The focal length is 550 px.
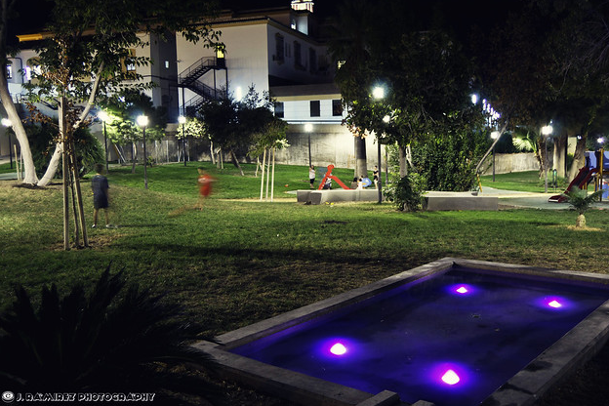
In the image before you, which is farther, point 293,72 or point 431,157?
point 293,72

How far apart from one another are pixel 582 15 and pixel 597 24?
0.81 metres

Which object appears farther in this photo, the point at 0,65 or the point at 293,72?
the point at 293,72

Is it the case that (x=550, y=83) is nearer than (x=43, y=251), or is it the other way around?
(x=43, y=251)

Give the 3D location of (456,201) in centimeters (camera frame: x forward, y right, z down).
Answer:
(1857, 516, -5)

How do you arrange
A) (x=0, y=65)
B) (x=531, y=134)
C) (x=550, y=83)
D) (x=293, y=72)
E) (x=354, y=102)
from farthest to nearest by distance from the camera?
(x=293, y=72) > (x=531, y=134) > (x=550, y=83) > (x=0, y=65) > (x=354, y=102)

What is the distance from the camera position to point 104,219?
1521cm

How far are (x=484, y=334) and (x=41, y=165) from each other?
20989 mm

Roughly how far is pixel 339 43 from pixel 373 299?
27.4 meters

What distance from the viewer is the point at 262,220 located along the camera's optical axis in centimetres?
1521

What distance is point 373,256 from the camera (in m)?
10.1

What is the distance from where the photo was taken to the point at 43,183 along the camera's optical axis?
20.2 meters

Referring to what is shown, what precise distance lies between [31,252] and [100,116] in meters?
18.6

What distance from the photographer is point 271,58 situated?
4813 centimetres

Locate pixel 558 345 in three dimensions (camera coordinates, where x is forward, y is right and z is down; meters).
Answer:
(5.18, 2.41, 1.34)

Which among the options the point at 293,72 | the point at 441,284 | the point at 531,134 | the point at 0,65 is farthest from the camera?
the point at 293,72

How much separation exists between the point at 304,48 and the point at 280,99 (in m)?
9.71

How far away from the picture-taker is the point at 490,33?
29.1 metres

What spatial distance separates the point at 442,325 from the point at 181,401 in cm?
427

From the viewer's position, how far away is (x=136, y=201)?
1860 centimetres

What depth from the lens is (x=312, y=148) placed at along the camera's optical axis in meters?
45.1

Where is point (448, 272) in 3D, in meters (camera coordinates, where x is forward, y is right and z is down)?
(9.01, 2.37, 1.15)

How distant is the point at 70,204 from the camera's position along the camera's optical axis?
55.3 ft
